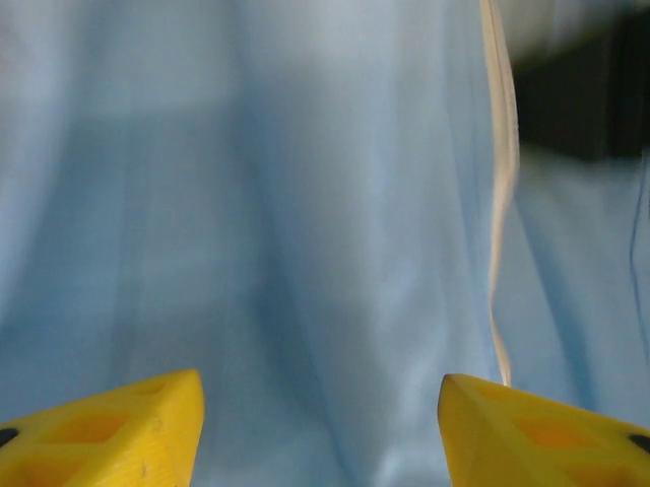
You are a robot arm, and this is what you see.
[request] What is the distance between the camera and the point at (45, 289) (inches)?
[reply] Looks like 5.1 in.
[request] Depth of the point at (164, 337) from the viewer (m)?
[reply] 0.143 m from the camera.
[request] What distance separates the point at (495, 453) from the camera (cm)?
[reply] About 6.7 cm from the camera.
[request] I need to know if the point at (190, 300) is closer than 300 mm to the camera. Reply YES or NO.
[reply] YES
